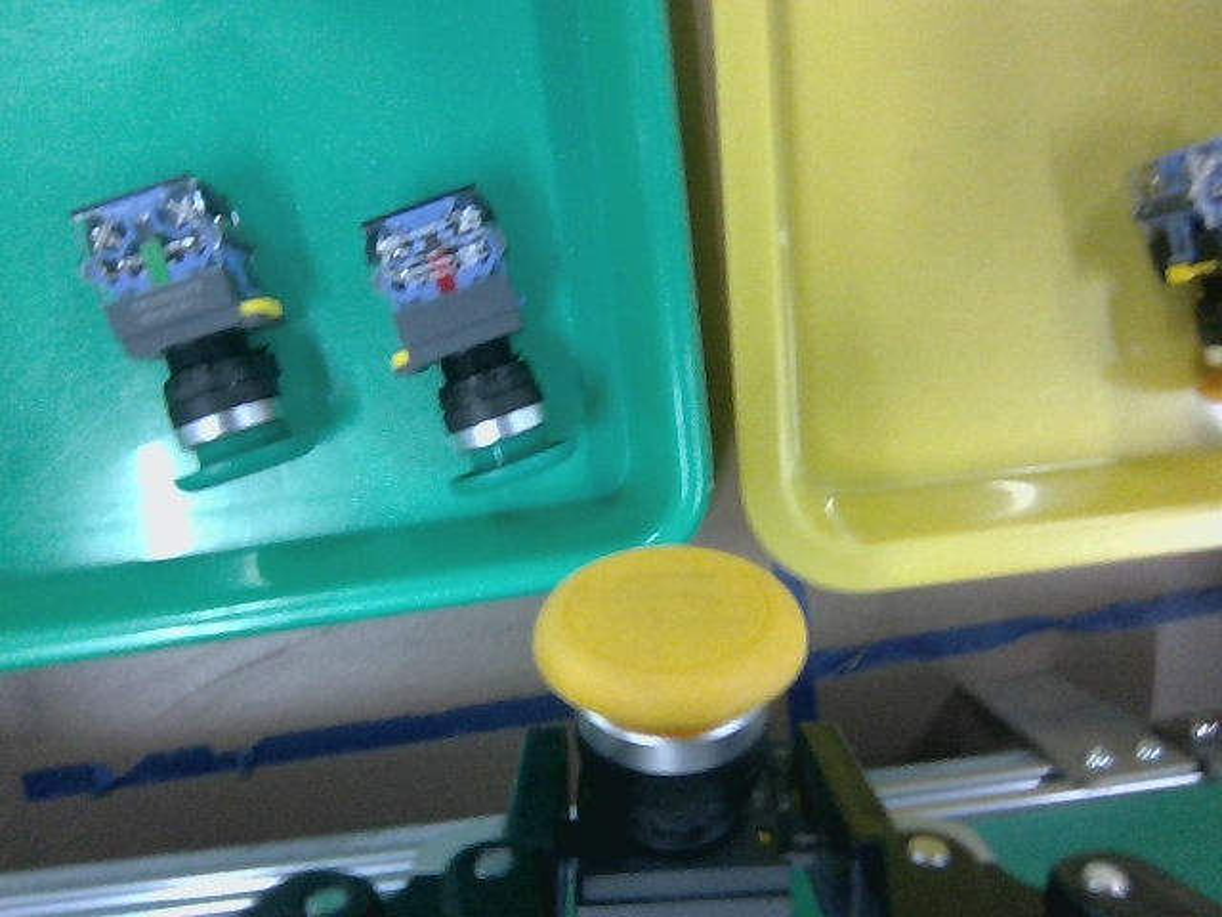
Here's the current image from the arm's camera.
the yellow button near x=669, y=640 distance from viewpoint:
132 mm
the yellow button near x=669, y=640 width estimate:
41 mm
